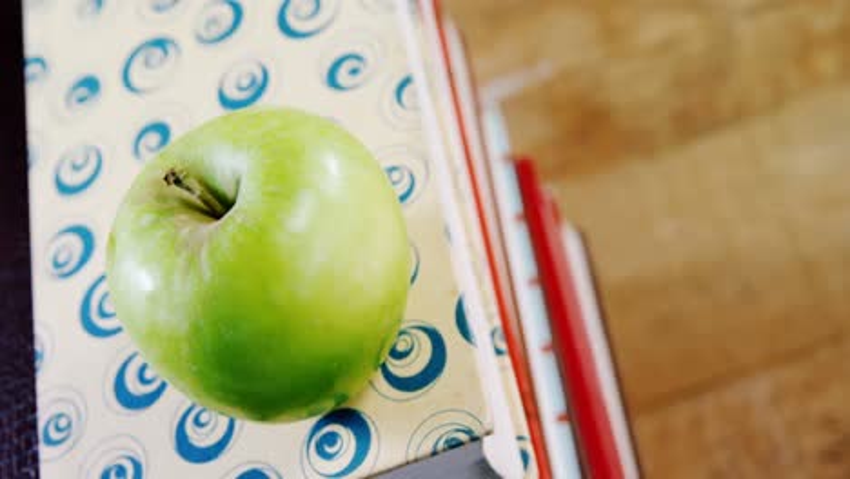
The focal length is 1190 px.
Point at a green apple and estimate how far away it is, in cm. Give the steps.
Pixel: (260, 265)
Edges: (242, 113), (282, 418)
Apparent size = √((282 − 242)² + (418 − 113)²) = 308 px
Real size ≈ 7.7 cm
Depth = focal length × real size / apparent size = 1190 × 7.7 / 308 = 29.8 cm
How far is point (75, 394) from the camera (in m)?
0.35
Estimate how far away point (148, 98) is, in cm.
39.0
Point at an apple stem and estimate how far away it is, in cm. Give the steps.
Pixel: (195, 191)
Edges: (168, 171), (224, 213)
Apparent size = √((224 − 168)² + (213 − 171)²) = 70 px
Real size ≈ 1.8 cm
Depth = focal length × real size / apparent size = 1190 × 1.8 / 70 = 30.6 cm
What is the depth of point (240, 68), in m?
0.38
